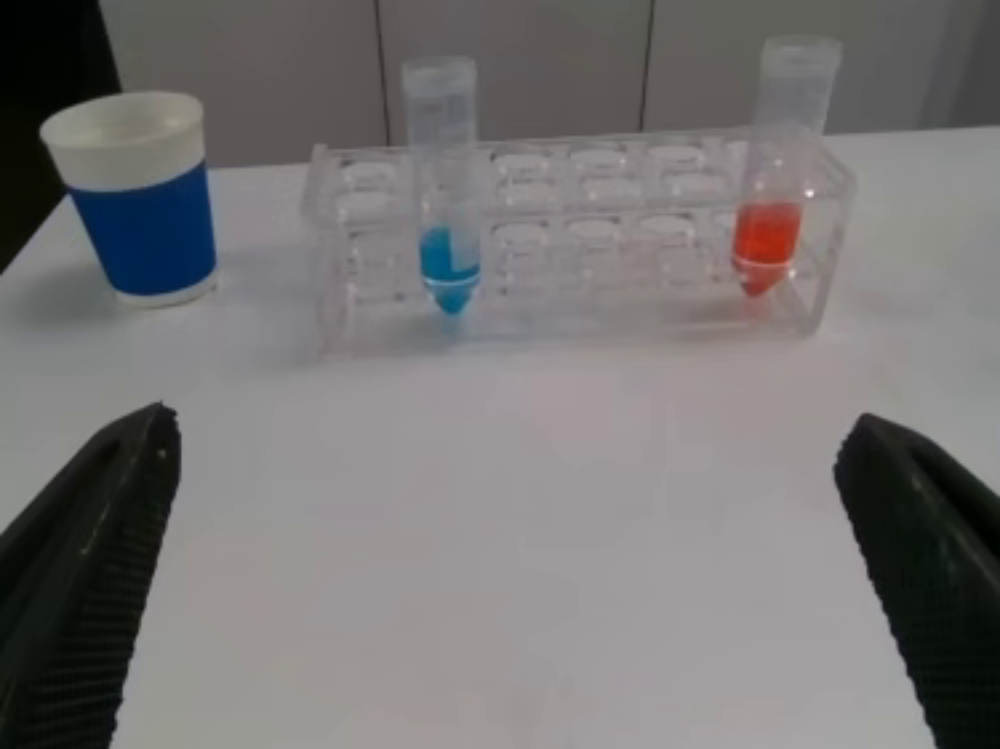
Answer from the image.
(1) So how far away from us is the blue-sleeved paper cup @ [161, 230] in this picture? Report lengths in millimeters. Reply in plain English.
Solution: The distance between the lens and the blue-sleeved paper cup @ [161, 230] is 431 millimeters.
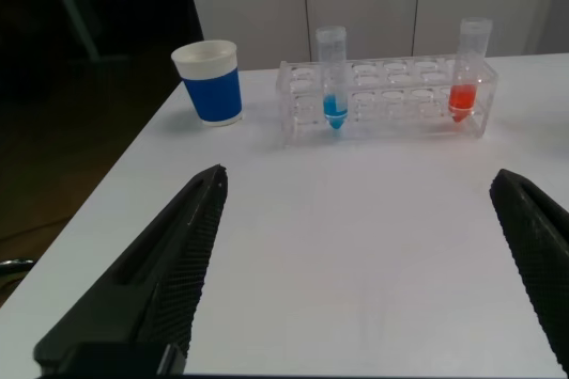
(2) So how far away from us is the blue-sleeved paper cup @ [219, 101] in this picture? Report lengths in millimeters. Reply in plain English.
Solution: The distance between the lens and the blue-sleeved paper cup @ [219, 101] is 438 millimeters.
